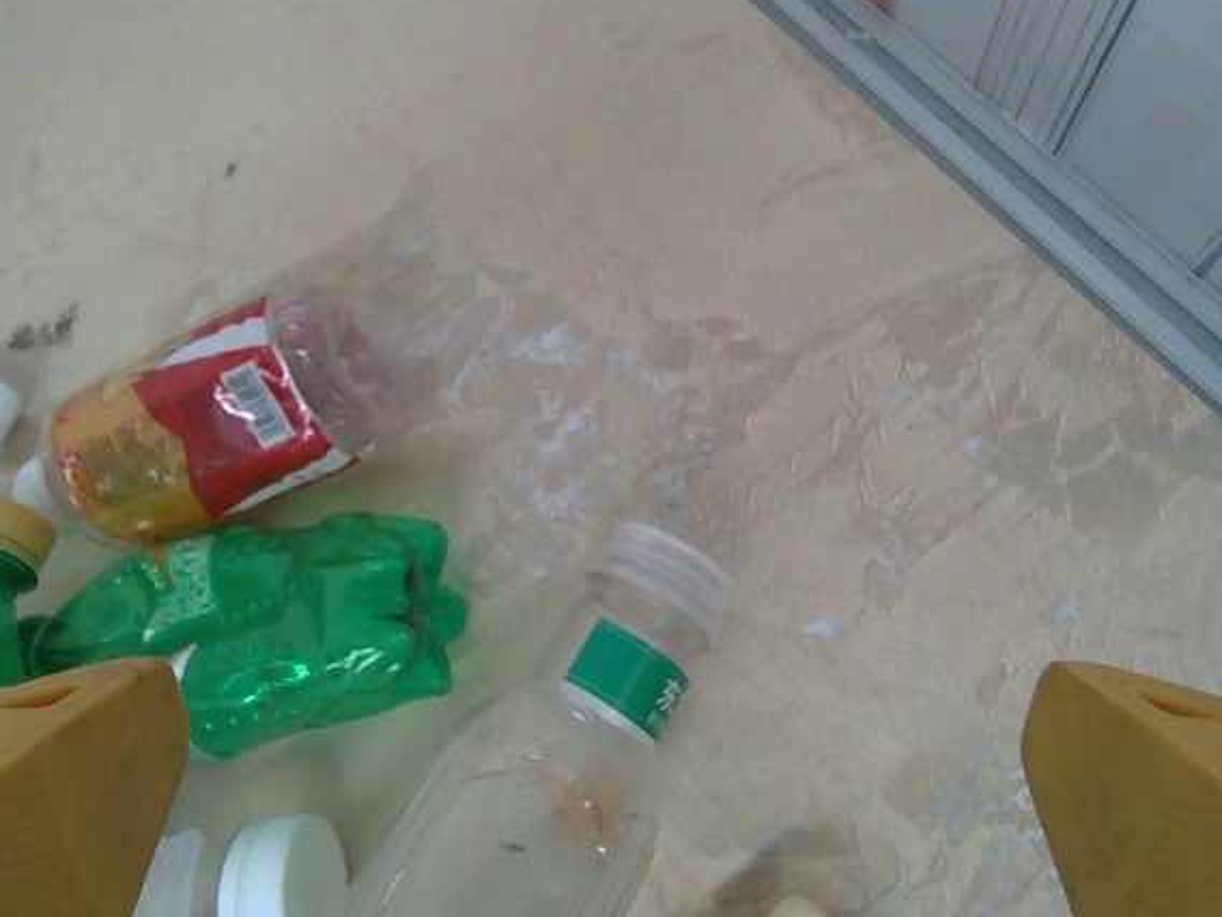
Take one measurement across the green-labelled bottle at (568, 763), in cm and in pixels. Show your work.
Actual size ≈ 5.2 cm
Edge pixels: (483, 707), (654, 819)
Size in the image = √((654 - 483)² + (819 - 707)²) = 204 px
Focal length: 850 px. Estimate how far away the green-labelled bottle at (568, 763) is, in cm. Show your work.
Depth = focal length × actual size / size in the image = 850 × 5.2 / 204 = 21.7 cm
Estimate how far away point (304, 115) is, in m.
0.366
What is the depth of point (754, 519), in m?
0.270
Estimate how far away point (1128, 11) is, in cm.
28.5
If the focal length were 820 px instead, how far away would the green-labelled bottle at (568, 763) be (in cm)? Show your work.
Depth = focal length × actual size / size in the image = 820 × 5.2 / 204 = 20.9 cm
